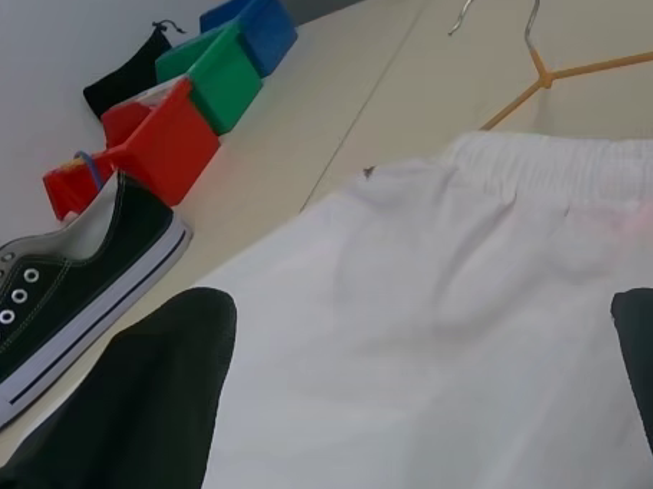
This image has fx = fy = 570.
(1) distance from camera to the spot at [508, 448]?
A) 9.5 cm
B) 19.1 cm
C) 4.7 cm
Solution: B) 19.1 cm
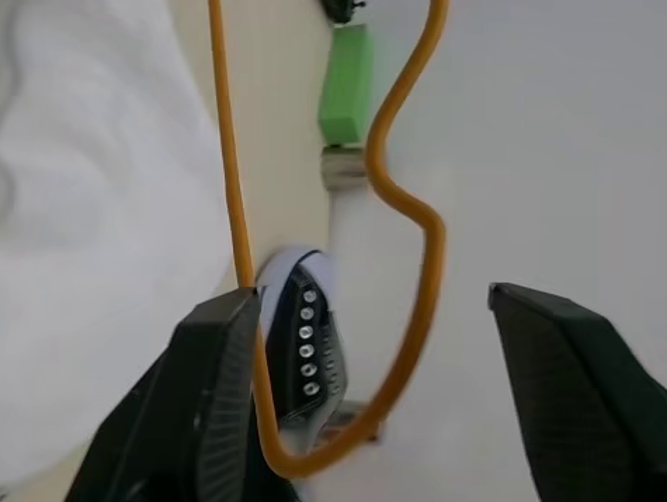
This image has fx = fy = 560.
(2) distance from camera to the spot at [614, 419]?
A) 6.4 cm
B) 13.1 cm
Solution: A) 6.4 cm
